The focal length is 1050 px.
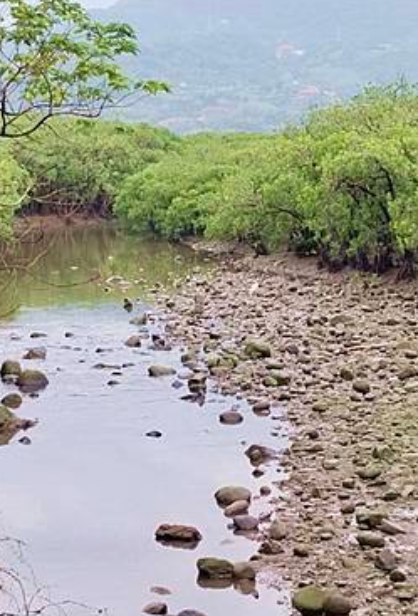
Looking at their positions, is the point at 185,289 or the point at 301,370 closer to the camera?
the point at 301,370

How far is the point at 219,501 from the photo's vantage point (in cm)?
1339

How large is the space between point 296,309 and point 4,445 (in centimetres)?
1220

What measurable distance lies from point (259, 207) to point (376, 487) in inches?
993

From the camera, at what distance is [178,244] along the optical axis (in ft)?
166

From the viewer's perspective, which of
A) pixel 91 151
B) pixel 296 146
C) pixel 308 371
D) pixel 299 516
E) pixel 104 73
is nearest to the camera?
pixel 104 73

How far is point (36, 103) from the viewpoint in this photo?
32.6 feet

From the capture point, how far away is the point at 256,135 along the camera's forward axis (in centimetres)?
6639

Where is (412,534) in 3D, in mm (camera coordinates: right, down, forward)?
(2229, 2487, 11488)

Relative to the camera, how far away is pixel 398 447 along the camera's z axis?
569 inches

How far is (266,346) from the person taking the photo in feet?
72.2

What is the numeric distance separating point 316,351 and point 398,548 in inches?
419

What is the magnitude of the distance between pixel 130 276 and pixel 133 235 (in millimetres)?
16975

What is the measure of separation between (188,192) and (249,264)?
523 inches

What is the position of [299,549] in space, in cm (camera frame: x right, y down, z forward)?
(98, 262, 1137)

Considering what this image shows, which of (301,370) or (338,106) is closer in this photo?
(301,370)

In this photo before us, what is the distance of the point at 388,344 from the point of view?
21.3 metres

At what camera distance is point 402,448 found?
14369 mm

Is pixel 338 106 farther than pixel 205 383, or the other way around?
pixel 338 106

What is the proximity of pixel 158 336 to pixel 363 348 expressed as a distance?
5796 millimetres

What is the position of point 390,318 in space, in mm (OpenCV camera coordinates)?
(4209, 234, 24412)

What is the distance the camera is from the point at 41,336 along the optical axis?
25914 mm

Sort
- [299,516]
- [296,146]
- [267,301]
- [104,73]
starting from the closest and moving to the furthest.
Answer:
[104,73] → [299,516] → [267,301] → [296,146]
